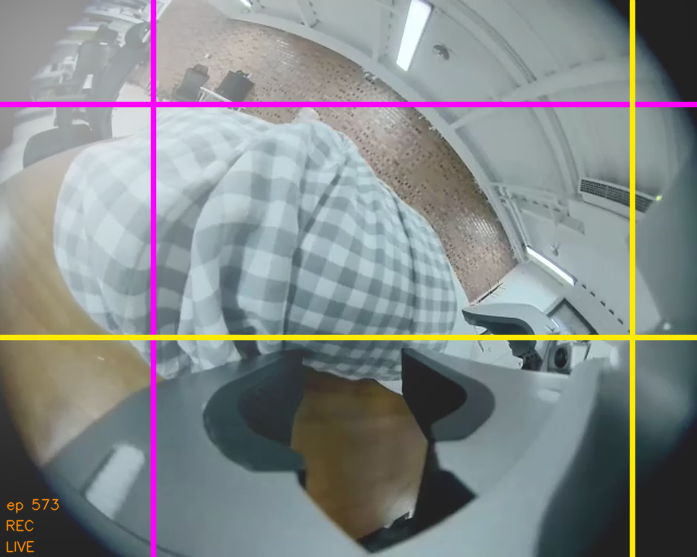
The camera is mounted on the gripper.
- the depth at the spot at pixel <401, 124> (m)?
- Depth: 2.18 metres.
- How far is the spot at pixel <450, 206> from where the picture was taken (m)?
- Close to 2.88 metres.
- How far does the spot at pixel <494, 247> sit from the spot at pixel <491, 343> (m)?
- That's roughly 3.32 metres.
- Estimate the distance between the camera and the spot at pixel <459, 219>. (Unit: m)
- Maybe 3.00 metres.
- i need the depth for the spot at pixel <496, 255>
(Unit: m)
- I'd say 3.40 metres.
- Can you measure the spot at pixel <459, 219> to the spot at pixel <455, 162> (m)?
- roughly 1.13 metres
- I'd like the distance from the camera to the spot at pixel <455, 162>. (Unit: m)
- It's roughly 2.45 metres from the lens.
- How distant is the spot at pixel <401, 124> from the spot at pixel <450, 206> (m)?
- The distance is about 1.77 metres.
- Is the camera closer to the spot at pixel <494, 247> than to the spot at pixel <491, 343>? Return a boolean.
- false
